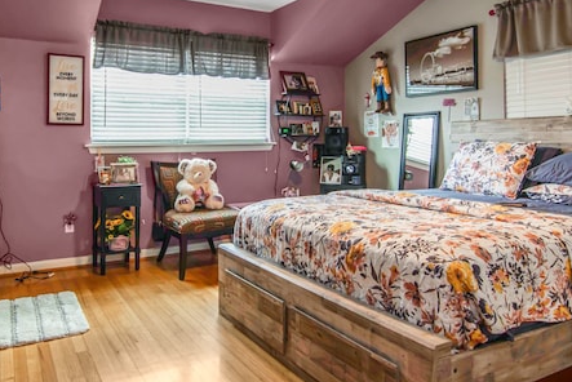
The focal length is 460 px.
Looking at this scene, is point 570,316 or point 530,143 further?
point 530,143

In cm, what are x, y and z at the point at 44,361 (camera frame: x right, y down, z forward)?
(-127, 90, 239)

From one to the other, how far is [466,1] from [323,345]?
3.48m

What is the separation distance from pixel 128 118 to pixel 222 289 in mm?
2123

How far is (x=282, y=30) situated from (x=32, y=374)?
3856 millimetres

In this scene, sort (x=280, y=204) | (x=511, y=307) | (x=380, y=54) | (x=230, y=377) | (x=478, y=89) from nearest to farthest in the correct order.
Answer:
(x=511, y=307), (x=230, y=377), (x=280, y=204), (x=478, y=89), (x=380, y=54)

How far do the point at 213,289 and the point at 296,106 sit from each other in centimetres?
239

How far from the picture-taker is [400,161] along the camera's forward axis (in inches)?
190

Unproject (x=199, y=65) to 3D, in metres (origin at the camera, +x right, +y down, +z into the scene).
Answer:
(-0.87, -1.26, 4.50)

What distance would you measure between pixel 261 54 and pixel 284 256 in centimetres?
297

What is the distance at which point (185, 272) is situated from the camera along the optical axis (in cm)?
389

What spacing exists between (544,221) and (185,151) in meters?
3.20

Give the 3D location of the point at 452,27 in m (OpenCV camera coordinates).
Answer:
(1.52, -1.51, 4.35)

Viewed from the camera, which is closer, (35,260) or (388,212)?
(388,212)

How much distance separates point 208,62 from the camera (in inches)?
179

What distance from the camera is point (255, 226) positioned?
110 inches

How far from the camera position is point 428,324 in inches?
69.2

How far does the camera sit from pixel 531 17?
3740 millimetres

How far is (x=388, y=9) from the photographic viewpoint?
15.2ft

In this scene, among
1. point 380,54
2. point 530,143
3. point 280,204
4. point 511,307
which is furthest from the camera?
point 380,54

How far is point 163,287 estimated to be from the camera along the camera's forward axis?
11.9 ft

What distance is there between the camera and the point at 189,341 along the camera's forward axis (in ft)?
8.83
